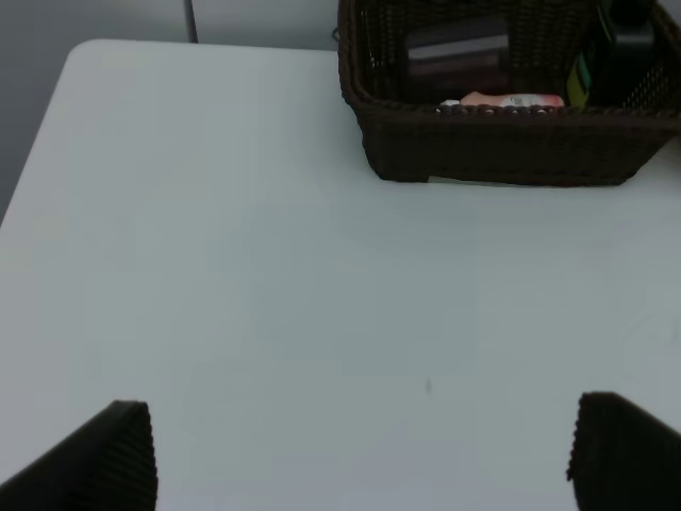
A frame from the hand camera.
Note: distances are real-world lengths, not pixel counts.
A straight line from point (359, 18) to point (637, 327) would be 35.7 centimeters long.
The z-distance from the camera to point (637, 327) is 49.7 centimeters.
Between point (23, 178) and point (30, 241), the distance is 7.0 centimeters.
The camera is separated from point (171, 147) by 57.9 centimeters.
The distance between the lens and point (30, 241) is 50.8 centimeters.
